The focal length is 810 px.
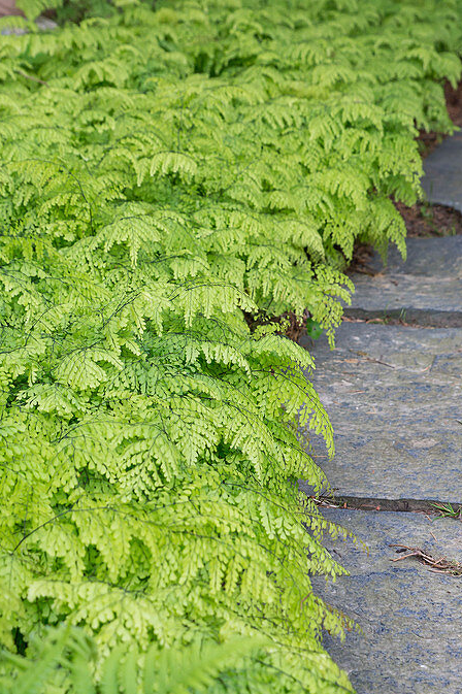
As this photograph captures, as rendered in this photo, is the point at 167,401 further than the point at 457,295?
No

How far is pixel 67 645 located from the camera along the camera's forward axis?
5.75 ft

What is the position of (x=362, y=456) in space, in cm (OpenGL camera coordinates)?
(50, -41, -304)

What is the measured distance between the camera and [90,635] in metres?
1.73

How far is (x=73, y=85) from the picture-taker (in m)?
4.29

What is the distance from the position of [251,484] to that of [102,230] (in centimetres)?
113

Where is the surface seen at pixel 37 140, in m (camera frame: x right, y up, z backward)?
(-0.82, 0.87, -3.45)

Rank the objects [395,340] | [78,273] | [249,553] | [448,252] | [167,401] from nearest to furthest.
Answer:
[249,553], [167,401], [78,273], [395,340], [448,252]

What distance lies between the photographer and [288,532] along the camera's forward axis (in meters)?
2.13

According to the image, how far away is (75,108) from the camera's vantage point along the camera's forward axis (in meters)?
3.98

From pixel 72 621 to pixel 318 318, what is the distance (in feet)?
5.53

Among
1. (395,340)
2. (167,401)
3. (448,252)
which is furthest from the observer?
(448,252)

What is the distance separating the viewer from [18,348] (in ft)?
8.30

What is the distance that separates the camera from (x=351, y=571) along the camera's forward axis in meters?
2.52

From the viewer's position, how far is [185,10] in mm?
5891

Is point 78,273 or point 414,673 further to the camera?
point 78,273

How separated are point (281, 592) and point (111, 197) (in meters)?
1.77

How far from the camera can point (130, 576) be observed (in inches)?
78.1

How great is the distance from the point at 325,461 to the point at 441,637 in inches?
34.5

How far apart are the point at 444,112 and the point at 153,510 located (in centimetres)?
398

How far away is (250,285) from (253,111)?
1390mm

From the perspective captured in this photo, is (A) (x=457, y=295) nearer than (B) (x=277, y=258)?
No

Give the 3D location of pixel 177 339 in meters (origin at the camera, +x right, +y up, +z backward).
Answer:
(-0.17, 0.02, -2.63)
